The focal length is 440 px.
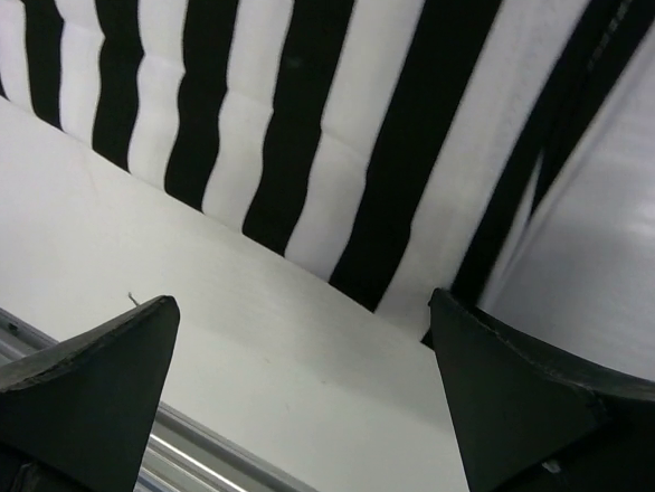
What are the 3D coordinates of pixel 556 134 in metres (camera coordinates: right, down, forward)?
(0.060, -0.029, 0.117)

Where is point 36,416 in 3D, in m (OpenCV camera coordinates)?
(-0.050, 0.029, 0.074)

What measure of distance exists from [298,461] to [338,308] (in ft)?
0.349

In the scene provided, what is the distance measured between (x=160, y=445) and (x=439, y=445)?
20.4cm

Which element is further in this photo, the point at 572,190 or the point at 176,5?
the point at 176,5

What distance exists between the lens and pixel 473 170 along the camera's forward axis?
0.130m

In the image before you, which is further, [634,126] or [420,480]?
[420,480]

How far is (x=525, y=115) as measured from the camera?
0.118 metres

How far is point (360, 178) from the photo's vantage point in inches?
5.80

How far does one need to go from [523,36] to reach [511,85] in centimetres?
1.2

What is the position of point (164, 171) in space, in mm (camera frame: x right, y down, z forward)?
(-69, -32, 186)

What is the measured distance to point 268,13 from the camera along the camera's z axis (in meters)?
0.138

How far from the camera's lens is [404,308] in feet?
0.528

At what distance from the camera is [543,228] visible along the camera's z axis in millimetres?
128

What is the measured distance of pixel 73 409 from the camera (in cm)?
8.5

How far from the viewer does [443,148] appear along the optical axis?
131 millimetres

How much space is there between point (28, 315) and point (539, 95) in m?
0.342

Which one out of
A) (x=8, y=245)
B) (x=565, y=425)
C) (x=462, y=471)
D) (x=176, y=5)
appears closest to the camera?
(x=565, y=425)

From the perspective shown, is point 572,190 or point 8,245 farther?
point 8,245

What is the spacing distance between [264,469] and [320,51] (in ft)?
0.726

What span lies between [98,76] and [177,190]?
0.185 feet

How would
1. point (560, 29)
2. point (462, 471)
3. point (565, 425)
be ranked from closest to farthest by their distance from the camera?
point (565, 425)
point (560, 29)
point (462, 471)

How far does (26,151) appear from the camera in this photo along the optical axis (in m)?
0.227
